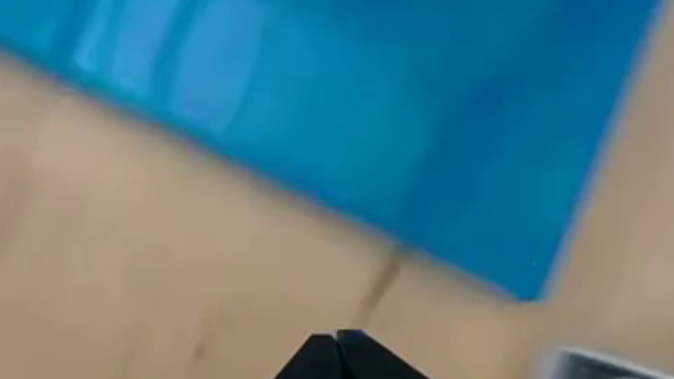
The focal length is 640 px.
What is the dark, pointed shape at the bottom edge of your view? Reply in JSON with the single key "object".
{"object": "probably the tip of my gripper"}

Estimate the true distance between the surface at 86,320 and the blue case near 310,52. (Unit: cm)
10

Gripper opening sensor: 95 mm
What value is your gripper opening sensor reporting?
95 mm

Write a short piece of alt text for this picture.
A blurry close-up of a glossy blue flat item on a pale tan surface.

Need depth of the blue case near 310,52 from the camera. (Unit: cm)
18

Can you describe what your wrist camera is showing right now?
I see a light tan, wood-like surface with a shiny, flat blue item lying across the upper part of the view. A dark pointed shape, probably my gripper, pokes in at the bottom edge, and a dark object with a pale edge is partly visible in the lower right corner. The picture is rather blurry.

